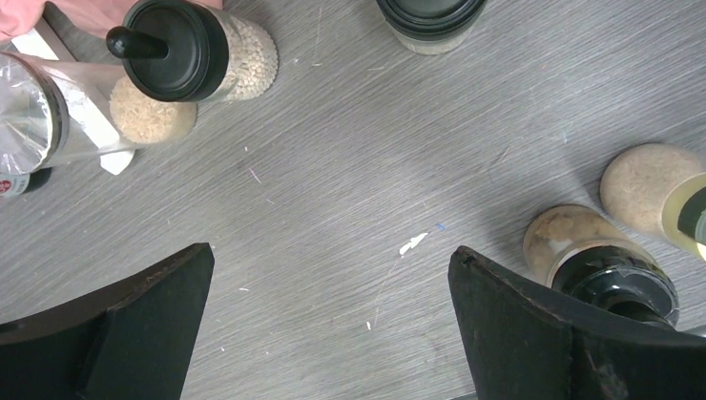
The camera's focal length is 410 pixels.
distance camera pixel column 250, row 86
0.312m
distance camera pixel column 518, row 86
0.308m
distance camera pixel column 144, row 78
0.242m
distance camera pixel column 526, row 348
0.090m
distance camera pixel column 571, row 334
0.073m
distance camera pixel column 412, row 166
0.337m
